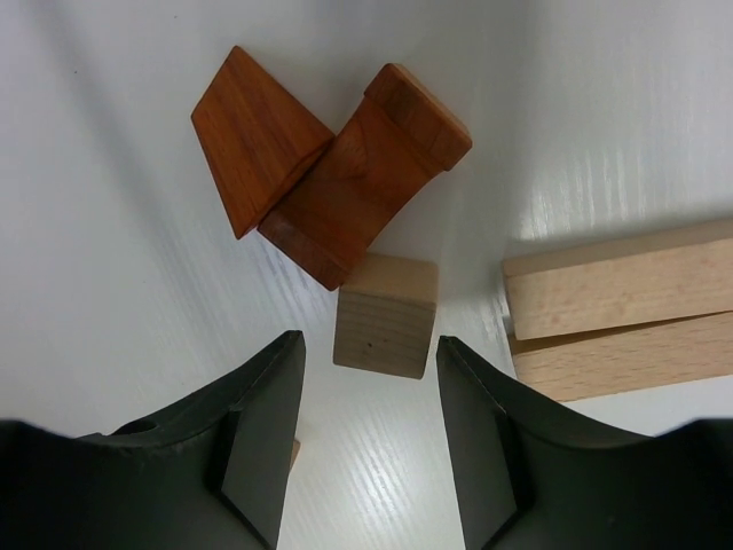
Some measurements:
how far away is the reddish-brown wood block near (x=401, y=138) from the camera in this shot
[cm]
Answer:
Approximately 12.6cm
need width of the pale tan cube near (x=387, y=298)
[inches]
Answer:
Approximately 1.2in
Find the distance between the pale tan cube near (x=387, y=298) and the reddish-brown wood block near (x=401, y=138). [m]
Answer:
Approximately 0.046m
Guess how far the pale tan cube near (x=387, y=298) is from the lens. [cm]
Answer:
Approximately 13.5cm
